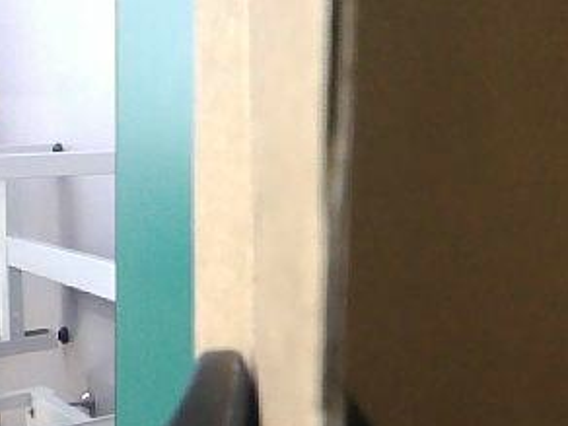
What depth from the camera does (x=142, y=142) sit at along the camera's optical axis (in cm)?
58.0

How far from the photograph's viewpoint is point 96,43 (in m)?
3.067

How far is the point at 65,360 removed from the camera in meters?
3.667

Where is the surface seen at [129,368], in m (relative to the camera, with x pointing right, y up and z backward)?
(-0.099, -0.100, -0.620)

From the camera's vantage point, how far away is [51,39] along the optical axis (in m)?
3.337

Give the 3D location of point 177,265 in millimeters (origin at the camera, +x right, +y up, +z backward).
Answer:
(-61, -30, -550)

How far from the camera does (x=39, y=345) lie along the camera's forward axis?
375.4cm

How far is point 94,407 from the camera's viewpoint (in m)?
3.476

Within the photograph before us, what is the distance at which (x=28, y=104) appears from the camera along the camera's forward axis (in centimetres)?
356.1

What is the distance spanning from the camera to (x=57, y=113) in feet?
11.032

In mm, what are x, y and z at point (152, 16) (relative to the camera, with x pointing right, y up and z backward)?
(-77, 115, -557)

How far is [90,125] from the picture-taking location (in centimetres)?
317.3
